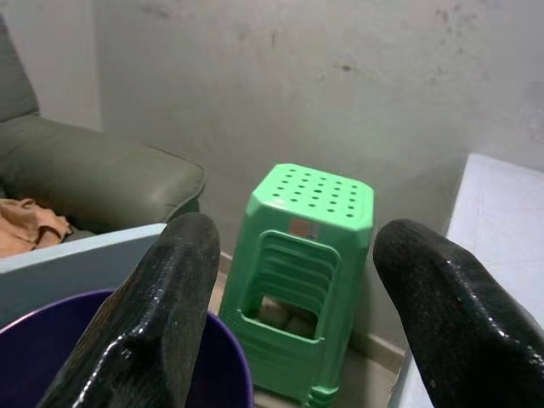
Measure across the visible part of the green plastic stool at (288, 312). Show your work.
Actual size: about 57.9 cm
Edge pixels: (268, 389), (327, 172)
Apparent size = sqrt((327 - 268)^2 + (389 - 172)^2) = 225 px
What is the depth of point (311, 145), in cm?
98.3
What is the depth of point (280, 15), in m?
0.905
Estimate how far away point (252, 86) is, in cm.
101.4
